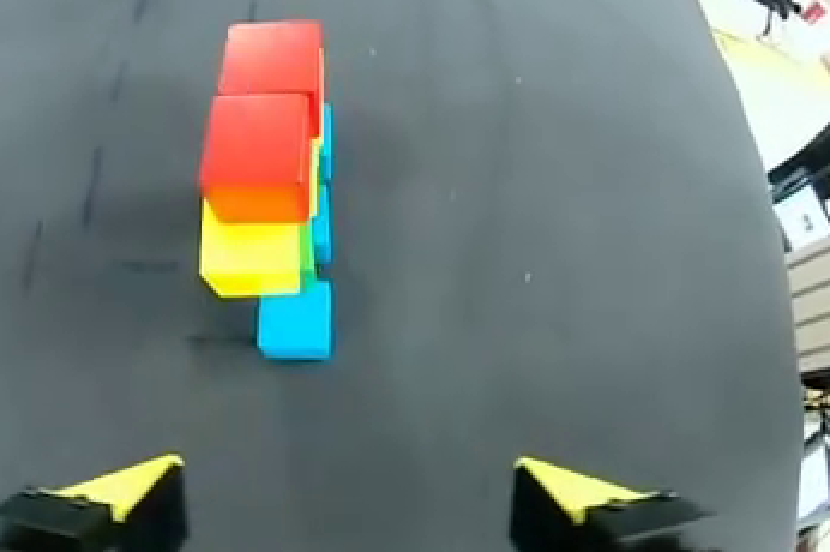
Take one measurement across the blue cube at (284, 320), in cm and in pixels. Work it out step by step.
Real span: about 3.1 cm
Opposite edges: (257, 320), (329, 320)
Span in the image = 329 - 257 = 72 px
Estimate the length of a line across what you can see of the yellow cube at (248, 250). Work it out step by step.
Real span: about 3.3 cm
Opposite edges: (199, 249), (300, 253)
Span in the image = sqrt((300 - 199)^2 + (253 - 249)^2) = 101 px
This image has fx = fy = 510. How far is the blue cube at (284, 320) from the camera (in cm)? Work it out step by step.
Depth = focal length * real span / span in the image = 510 * 3.1 / 72 = 22.0 cm
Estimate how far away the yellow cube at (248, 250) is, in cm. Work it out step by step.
Depth = focal length * real span / span in the image = 510 * 3.3 / 101 = 16.7 cm
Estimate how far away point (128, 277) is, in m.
0.248
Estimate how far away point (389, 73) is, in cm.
28.7
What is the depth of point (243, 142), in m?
0.138
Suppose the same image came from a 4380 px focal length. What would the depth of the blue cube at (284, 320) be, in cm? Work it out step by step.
Depth = focal length * real span / span in the image = 4380 * 3.1 / 72 = 188.6 cm
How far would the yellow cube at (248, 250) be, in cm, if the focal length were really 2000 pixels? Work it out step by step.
Depth = focal length * real span / span in the image = 2000 * 3.3 / 101 = 65.3 cm
